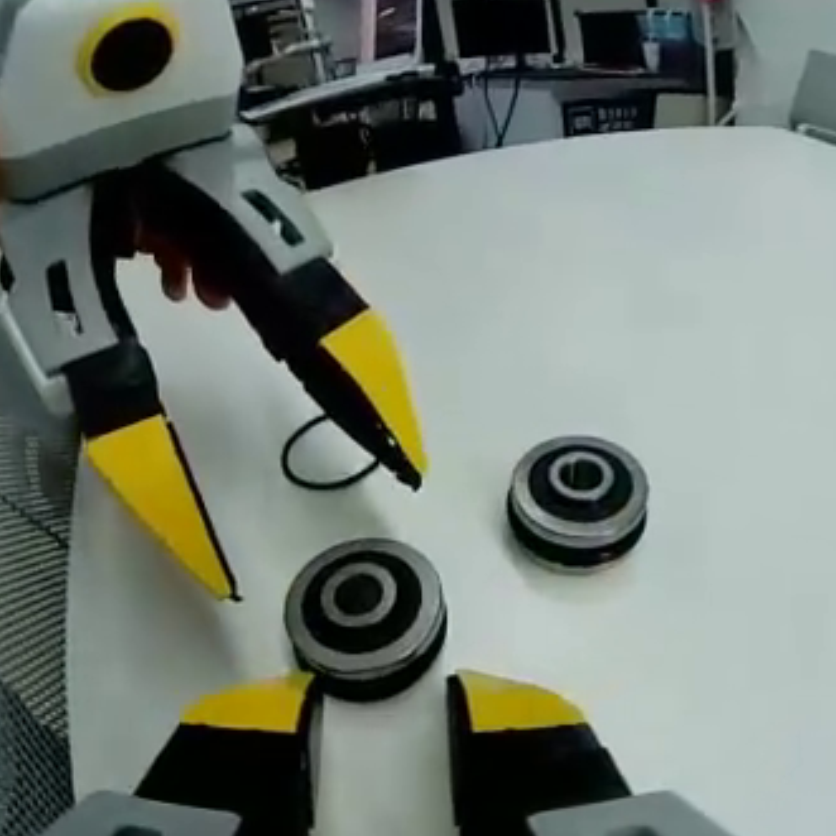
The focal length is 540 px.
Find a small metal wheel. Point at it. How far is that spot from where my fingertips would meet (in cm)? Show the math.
Where the fingertips would meet: pixel (378, 671), depth ≈ 12.5 cm
Small metal wheel: pixel (367, 615), depth ≈ 12.8 cm
Forward = object depth − fingertip depth = 12.8 − 12.5 = 0.3 cm
Right of the fingertips ≈ -0.3 cm
Down from the fingertips ≈ -1.5 cm
Total distance = √(forward² + right² + down²) = √(0.3² + (-0.3)² + (-1.5)²) = 1.6 cm
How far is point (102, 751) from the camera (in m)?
0.12
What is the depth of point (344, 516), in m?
0.18
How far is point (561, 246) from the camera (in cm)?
33.1
